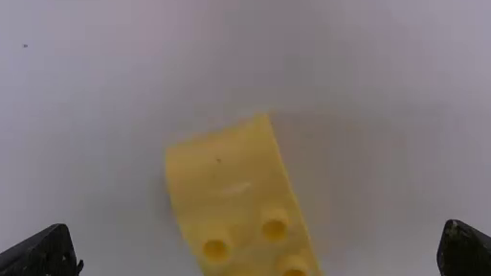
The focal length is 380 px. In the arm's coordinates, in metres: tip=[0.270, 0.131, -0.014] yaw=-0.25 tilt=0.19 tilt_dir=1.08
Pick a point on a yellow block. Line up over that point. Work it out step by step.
Yellow block: at (244, 217)
Spot straight below the gripper: (257, 239)
Gap right in the picture ≈ -0.003 m
Gap up in the picture ≈ 0.007 m
Picture right, in the arm's axes = (cos(yaw), sin(yaw)) = (cos(-0.25), sin(-0.25)) = (0.969, -0.247)
Picture up, in the arm's axes = (-sin(yaw), cos(yaw)) = (0.247, 0.969)
Move = gap right × picture right + gap up × picture up = -0.003 × (0.969, -0.247) + 0.007 × (0.247, 0.969) = (-0.001, 0.008) m
Goal = tip + move = (0.270, 0.131) + (-0.001, 0.008) = (0.269, 0.139) m
Length of the move = √((-0.001)² + 0.008²) = 0.008 m
Lined up before moving (within 0.02 m)? 0.008 < 0.02, so yes
